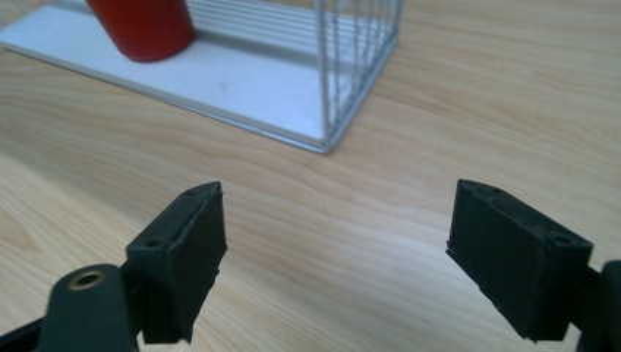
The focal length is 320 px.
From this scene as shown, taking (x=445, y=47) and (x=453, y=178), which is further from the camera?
(x=445, y=47)

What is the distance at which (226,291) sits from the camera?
0.176 meters

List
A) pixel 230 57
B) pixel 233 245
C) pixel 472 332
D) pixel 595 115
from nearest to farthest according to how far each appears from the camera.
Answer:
pixel 472 332 → pixel 233 245 → pixel 595 115 → pixel 230 57

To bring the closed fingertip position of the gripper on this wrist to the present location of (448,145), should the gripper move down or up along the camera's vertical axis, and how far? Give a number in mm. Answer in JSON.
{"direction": "up", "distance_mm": 27}

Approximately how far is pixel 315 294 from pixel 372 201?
0.067m

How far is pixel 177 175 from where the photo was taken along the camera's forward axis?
0.226 m

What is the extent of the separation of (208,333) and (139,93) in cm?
22.2

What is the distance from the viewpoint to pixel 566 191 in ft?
0.638

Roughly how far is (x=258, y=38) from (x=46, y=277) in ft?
0.817

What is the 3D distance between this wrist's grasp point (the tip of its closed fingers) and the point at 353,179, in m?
0.102

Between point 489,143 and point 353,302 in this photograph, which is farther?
point 489,143

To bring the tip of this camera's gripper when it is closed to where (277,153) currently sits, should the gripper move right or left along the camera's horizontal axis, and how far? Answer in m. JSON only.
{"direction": "left", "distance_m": 0.032}

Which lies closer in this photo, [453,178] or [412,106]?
[453,178]

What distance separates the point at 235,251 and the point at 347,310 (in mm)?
73

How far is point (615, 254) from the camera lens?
0.562ft

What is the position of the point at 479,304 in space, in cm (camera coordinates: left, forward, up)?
(-8.7, 16.3, -6.6)

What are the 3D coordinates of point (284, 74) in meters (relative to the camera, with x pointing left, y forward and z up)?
(0.021, 0.272, 0.087)

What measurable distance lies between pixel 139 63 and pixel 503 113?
1.018ft

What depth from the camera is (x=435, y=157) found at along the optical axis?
0.714 ft

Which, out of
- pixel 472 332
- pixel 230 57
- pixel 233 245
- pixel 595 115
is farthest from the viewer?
pixel 230 57

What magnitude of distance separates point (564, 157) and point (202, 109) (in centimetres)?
26.6

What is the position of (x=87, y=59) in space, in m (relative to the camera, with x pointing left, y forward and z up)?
(0.214, 0.304, 0.112)

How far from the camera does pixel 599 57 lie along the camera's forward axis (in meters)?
0.266

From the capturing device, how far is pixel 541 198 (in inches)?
7.61

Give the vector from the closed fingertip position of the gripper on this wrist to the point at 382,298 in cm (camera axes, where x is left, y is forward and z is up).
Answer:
(-3.0, 5.6, -5.9)

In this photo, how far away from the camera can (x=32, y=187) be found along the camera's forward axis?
0.230 meters

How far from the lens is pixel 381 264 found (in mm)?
179
